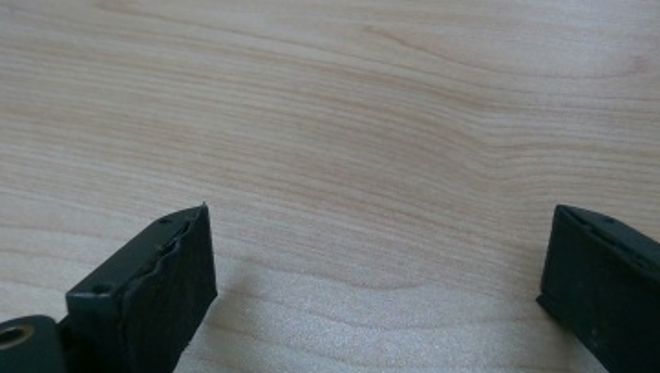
Between pixel [340, 346] and pixel [300, 26], what's the distance?
1. 42.5 cm
2. 11.9 cm
3. 22.4 cm
2
Pixel [392, 127] — depth?
1. 12.7 cm
2. 22.8 cm
1
Give me the range from the camera to pixel [117, 287].
1. 5.8 cm
2. 16.5 cm
3. 8.2 cm
4. 11.6 cm
1
I want to know how far pixel [591, 207] is from pixel [117, 287].
1. 25.5 cm
2. 17.1 cm
3. 11.4 cm
4. 38.1 cm
3
Pixel [300, 26] is it farther from camera than pixel [498, 222]?
1. Yes
2. No
1
Using depth, how far is pixel [392, 127] from pixel [498, 222]?
1. 4.4 cm
2. 15.5 cm
3. 29.3 cm
4. 8.2 cm
1
How far into the scene is pixel [340, 346], counting from the camera?
1. 5.4 cm
2. 9.4 cm
3. 16.4 cm
2
Find the distance between pixel [368, 287] and the camera.
1. 10.1 cm
2. 1.0 cm
3. 4.7 cm
4. 2.2 cm
1
